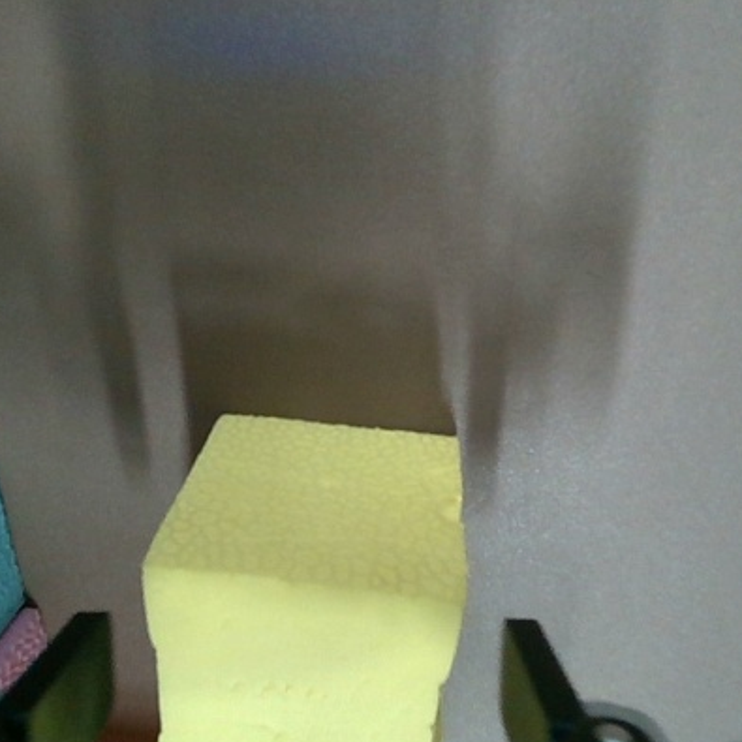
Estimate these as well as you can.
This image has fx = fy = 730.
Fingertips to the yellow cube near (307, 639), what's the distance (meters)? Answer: It's 0.040 meters.
